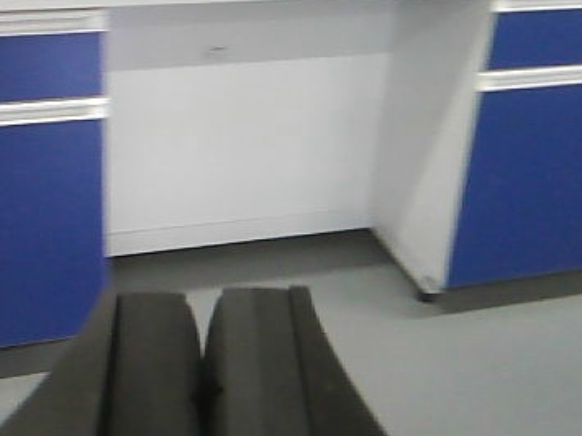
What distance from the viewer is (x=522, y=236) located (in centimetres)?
172.7

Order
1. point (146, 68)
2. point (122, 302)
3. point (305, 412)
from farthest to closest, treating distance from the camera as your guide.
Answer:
point (146, 68) > point (122, 302) > point (305, 412)

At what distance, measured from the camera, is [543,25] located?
1.496 m

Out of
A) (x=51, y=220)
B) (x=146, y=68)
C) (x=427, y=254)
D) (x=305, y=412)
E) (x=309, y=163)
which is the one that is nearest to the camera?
(x=305, y=412)

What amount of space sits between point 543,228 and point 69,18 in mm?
1054

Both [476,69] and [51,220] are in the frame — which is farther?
[476,69]

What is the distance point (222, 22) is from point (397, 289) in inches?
27.91

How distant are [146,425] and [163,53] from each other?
160.6 cm

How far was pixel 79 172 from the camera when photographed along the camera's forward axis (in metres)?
1.326

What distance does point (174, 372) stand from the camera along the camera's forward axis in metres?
0.100

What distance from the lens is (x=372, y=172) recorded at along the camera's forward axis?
6.429 ft

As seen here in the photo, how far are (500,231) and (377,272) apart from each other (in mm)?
324

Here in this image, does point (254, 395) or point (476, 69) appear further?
point (476, 69)

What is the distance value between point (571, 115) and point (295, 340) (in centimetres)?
161.9

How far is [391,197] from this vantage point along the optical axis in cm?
189.1

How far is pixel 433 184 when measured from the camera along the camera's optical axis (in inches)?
67.15

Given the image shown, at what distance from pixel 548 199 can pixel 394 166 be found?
1.077 feet

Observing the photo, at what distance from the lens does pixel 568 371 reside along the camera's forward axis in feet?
5.407

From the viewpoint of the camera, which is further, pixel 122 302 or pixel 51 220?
pixel 51 220

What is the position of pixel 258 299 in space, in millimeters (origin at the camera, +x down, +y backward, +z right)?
(11, -114, -5)

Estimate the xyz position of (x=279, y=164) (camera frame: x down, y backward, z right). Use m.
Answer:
(-0.121, -1.867, -0.026)

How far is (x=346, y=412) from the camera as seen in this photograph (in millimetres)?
93

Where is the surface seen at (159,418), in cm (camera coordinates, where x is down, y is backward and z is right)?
(2.2, -9.2, -1.5)
